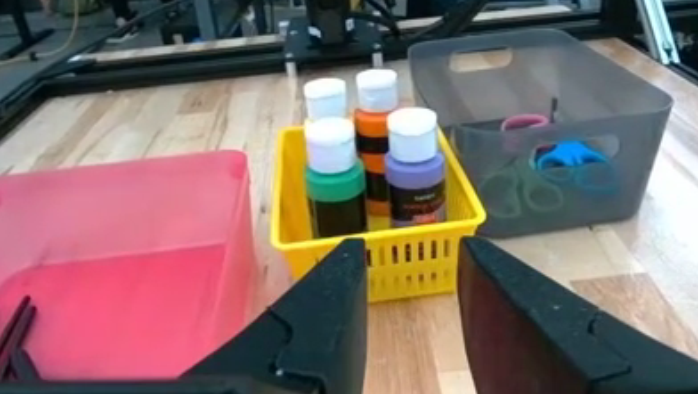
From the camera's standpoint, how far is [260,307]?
349 millimetres

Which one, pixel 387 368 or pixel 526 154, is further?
pixel 526 154

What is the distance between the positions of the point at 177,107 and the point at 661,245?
50.7 cm

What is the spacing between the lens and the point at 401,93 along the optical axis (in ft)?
2.034

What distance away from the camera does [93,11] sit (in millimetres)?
3992

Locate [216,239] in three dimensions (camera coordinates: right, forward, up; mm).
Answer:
(-92, 406, -29)

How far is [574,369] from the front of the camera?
0.062 metres

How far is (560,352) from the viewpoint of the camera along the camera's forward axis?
0.065 meters

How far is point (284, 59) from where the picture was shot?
0.711 m

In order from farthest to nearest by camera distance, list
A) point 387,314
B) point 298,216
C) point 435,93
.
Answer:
1. point 435,93
2. point 298,216
3. point 387,314

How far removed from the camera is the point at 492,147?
33.8 centimetres

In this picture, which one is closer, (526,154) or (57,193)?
(526,154)

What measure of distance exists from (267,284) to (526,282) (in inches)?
11.75

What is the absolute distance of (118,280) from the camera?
0.385 meters

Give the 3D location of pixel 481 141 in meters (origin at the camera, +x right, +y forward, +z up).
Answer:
(0.079, 0.338, 0.033)

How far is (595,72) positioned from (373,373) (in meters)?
0.291

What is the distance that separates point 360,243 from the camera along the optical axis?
0.103 m

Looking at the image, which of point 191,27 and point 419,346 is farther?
point 191,27

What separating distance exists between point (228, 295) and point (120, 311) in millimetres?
113

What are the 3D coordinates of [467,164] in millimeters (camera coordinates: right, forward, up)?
(73, 350, 20)

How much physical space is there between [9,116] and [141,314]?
41.6 cm

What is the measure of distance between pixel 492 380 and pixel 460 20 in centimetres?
67.4

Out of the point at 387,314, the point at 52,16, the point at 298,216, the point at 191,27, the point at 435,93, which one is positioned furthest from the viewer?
the point at 52,16
